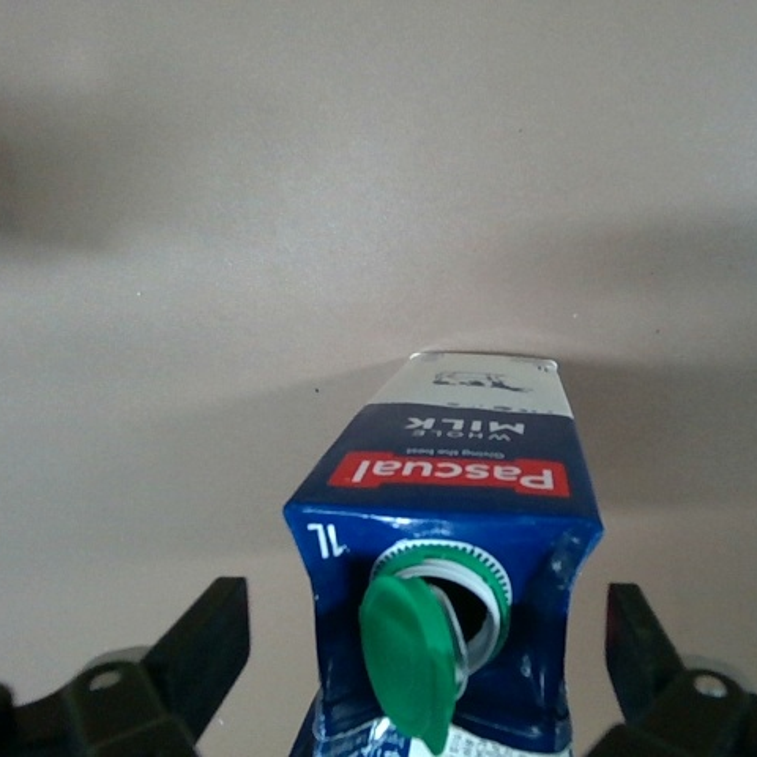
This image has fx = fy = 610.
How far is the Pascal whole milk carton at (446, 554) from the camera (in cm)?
13.3
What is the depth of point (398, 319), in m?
0.31
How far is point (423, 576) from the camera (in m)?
0.13
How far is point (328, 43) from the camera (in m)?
0.28
